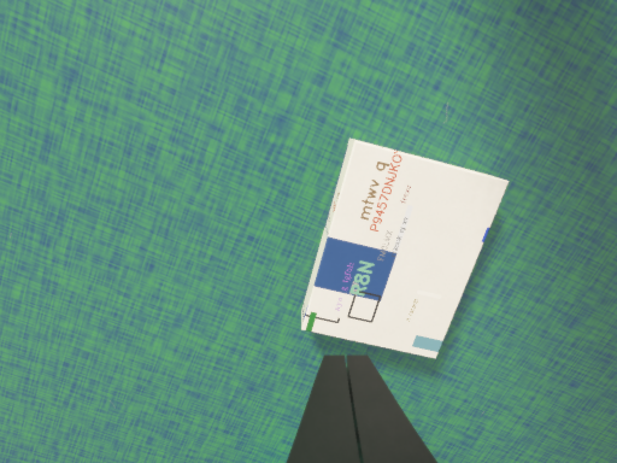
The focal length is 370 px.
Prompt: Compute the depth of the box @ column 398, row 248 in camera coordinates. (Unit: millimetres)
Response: 180 mm

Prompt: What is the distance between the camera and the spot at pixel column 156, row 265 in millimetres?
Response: 204 mm

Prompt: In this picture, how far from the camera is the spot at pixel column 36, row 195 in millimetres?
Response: 192 mm

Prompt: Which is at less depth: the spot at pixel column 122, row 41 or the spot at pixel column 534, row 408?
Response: The spot at pixel column 122, row 41

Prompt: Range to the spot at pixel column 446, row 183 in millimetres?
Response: 170 mm

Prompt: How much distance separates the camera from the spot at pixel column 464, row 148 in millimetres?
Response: 187 mm

